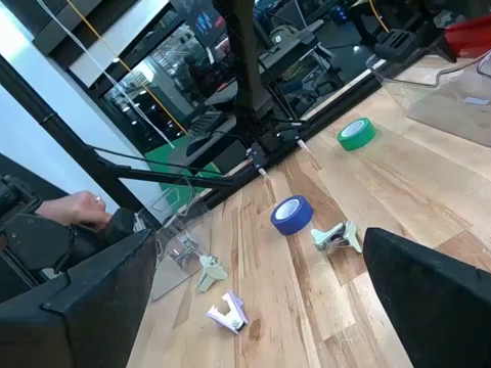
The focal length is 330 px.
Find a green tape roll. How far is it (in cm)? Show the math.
Pixel: (356, 134)
Endpoints: (341, 145), (371, 124)
Size in the image = √((371 - 341)² + (145 - 124)²) = 37 px
Real size ≈ 5.8 cm
Distance from the camera = focal length × real size / size in the image = 330 × 5.8 / 37 = 51.7 cm
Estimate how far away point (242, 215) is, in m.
0.657
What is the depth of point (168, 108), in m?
3.609
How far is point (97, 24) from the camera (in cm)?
330.5
